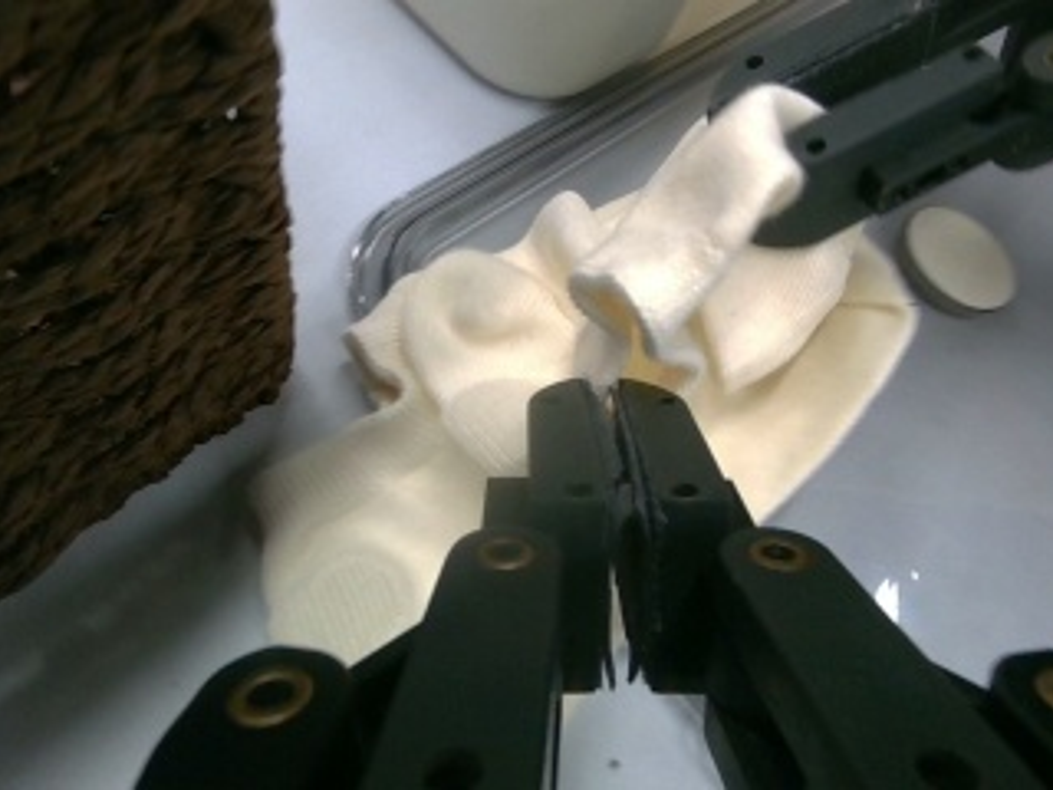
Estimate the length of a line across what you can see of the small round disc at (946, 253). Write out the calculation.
Actual size: about 3.4 cm
Opposite edges: (913, 220), (999, 306)
Apparent size = sqrt((999 - 913)^2 + (306 - 220)^2) = 122 px
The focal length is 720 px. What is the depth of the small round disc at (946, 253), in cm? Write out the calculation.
Depth = focal length * actual size / apparent size = 720 * 3.4 / 122 = 20.1 cm
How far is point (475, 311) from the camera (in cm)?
12.2
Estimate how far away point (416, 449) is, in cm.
12.5
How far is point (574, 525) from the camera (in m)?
0.074
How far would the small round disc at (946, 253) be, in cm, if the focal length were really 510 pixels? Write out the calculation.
Depth = focal length * actual size / apparent size = 510 * 3.4 / 122 = 14.2 cm
